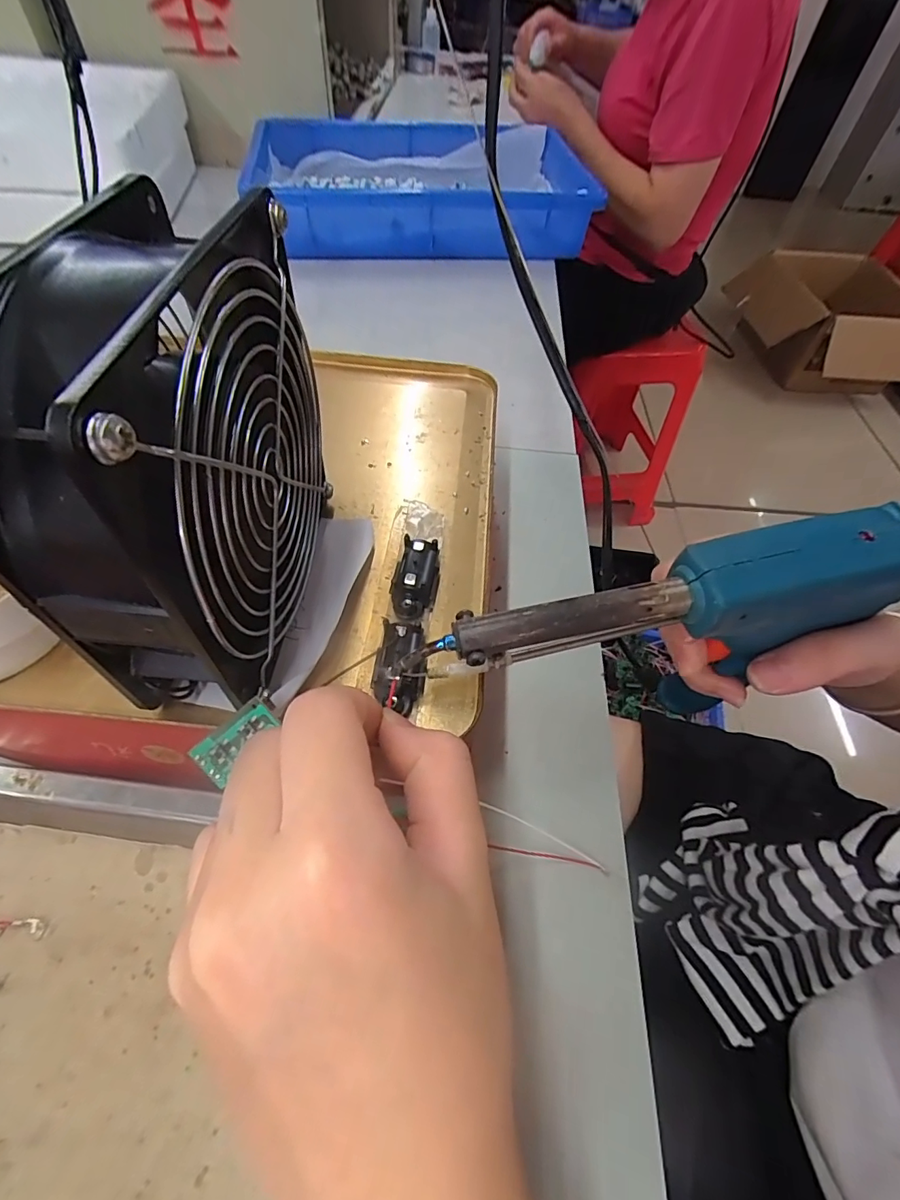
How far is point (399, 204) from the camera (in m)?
0.532
